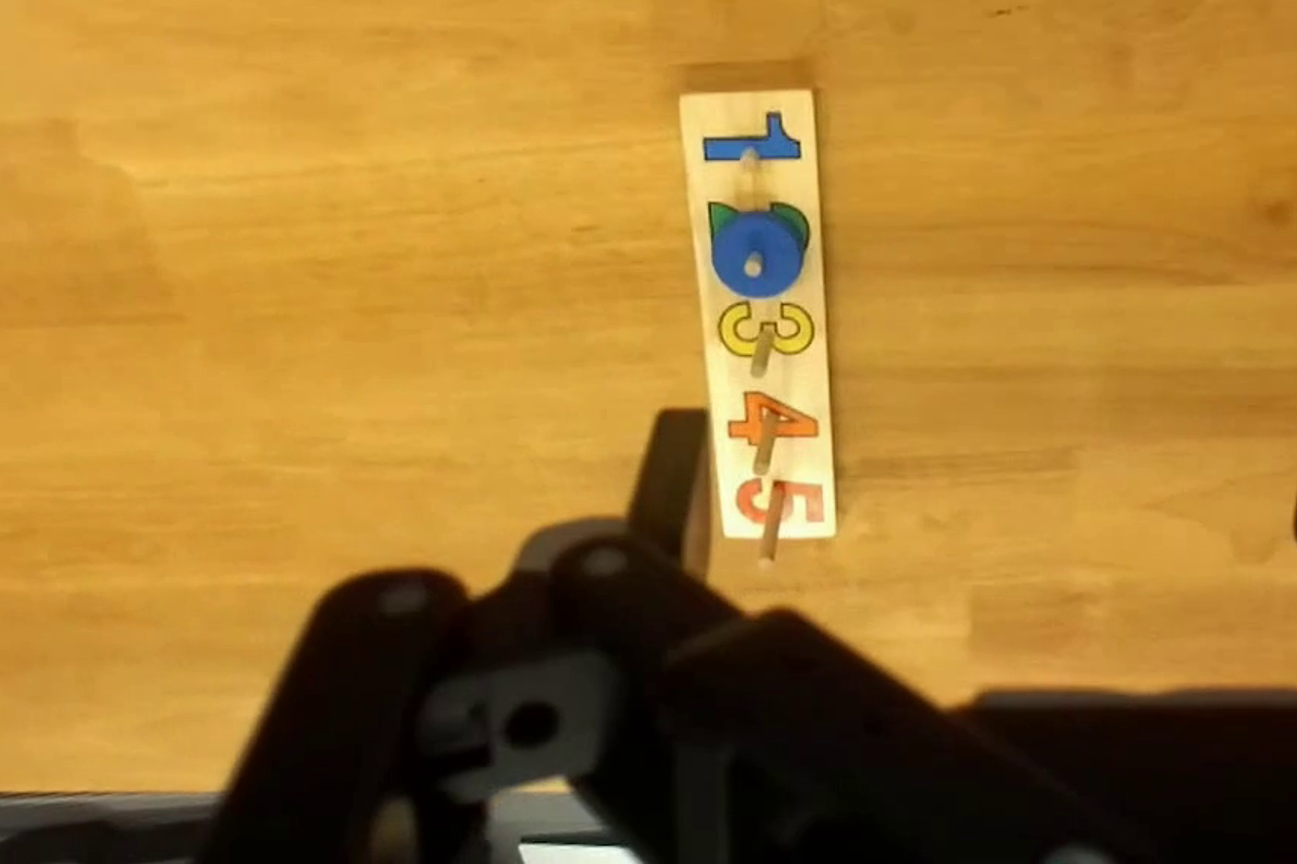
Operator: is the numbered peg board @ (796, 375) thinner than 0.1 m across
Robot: Yes.
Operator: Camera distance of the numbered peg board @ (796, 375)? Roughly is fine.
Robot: 50 cm.
